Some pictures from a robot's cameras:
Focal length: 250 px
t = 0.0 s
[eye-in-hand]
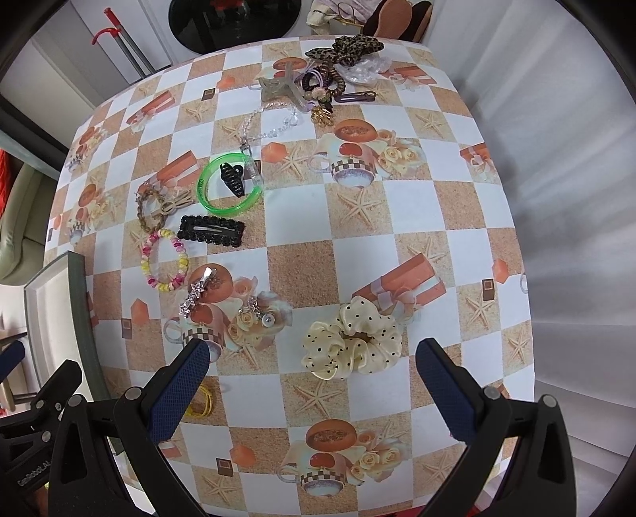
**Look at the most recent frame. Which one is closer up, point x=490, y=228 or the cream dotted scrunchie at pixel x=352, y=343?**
the cream dotted scrunchie at pixel x=352, y=343

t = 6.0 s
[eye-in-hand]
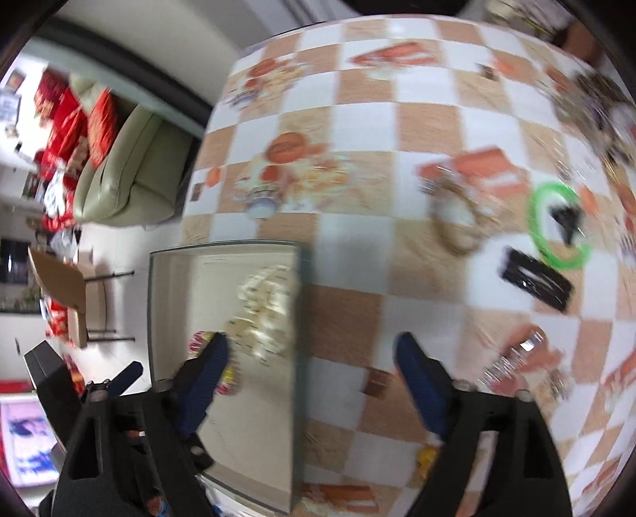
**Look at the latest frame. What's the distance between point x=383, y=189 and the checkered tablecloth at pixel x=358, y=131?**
6.9 cm

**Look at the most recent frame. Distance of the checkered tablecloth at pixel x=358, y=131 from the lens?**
20.8 cm

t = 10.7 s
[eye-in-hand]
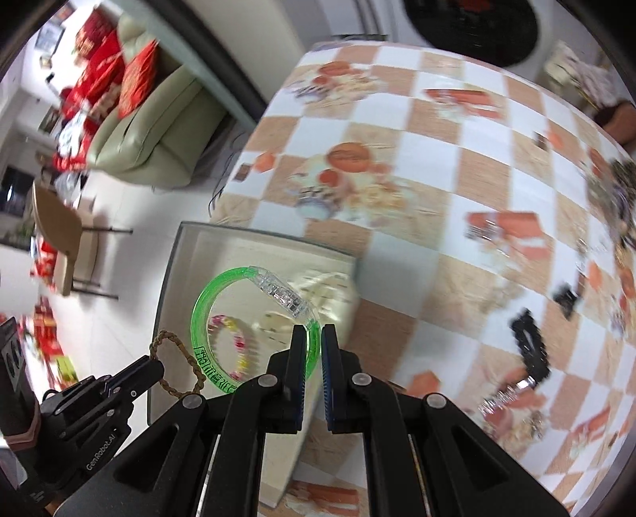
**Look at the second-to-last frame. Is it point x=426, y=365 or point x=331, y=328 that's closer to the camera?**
point x=426, y=365

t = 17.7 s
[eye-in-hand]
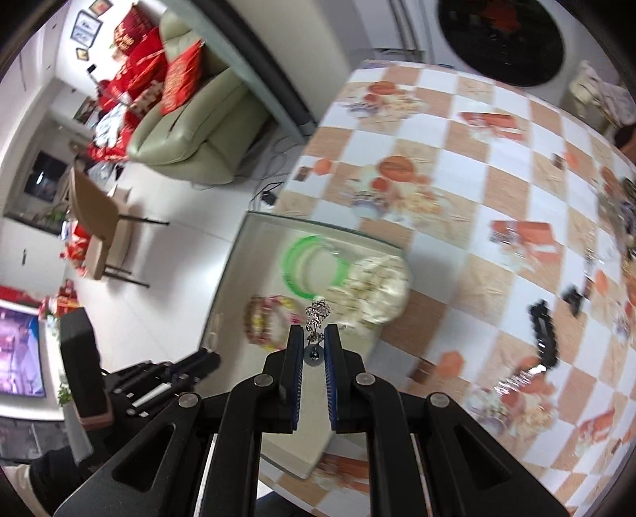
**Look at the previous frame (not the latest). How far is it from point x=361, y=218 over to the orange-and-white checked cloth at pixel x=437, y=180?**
9.1 cm

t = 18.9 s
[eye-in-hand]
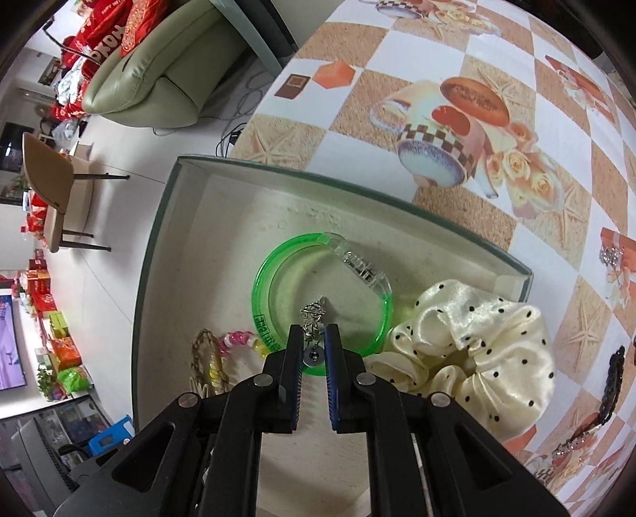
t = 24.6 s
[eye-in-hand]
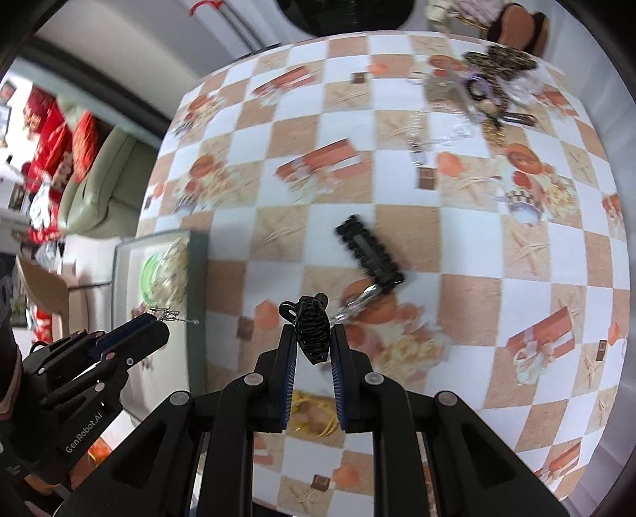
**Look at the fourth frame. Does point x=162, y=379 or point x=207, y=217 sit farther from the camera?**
point x=207, y=217

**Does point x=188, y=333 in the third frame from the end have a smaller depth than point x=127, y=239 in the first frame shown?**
no

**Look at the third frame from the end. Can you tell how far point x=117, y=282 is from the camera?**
166.9 cm

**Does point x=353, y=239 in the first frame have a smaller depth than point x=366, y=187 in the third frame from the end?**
yes

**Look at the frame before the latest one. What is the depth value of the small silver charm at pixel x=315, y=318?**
13.4 cm

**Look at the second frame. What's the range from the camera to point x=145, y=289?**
123.8 cm

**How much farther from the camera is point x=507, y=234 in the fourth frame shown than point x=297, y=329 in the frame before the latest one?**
9.7 cm

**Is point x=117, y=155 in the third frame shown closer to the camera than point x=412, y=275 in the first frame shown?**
no

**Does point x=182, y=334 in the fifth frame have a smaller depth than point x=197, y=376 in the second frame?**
no

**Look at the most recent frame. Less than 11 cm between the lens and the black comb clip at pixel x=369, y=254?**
no

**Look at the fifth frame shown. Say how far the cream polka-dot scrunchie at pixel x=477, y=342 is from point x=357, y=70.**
18.6 cm

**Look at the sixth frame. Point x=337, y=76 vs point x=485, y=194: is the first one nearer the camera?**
no

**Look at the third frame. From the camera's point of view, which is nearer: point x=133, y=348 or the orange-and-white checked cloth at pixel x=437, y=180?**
the orange-and-white checked cloth at pixel x=437, y=180

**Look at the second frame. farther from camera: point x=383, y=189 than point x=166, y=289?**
no

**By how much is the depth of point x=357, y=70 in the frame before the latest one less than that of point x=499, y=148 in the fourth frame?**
9.4 cm

